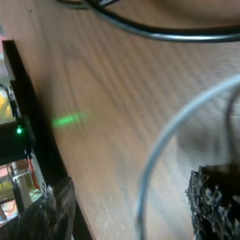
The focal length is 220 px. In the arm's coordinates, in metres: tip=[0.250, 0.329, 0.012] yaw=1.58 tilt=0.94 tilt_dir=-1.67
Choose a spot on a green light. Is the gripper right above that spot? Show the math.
Green light: at (19, 130)
Going straight down, the gripper lands at: (170, 177)
Offset right in the picture ~ -0.275 m
Offset up in the picture ~ -0.060 m (measured in the arm's xy plane; from this camera angle, the point appears above the landing spot)
Picture right, in the arm's axes = (cos(yaw), sin(yaw)) = (cos(1.58), sin(1.58)) = (-0.009, 1.000)
Picture up, in the arm's axes = (-sin(yaw), cos(yaw)) = (-1.000, -0.009)
Move = offset right * picture right + offset up * picture up = -0.275 * (-0.009, 1.000) + (-0.060) * (-1.000, -0.009) = (0.062, -0.274) m
Goal = tip + move = (0.250, 0.329) + (0.062, -0.274) = (0.312, 0.055) m
Distance to move = sqrt(0.062**2 + (-0.274)**2) = 0.281 m
Lined up (within 0.02 m)? 0.281 >= 0.02, so no
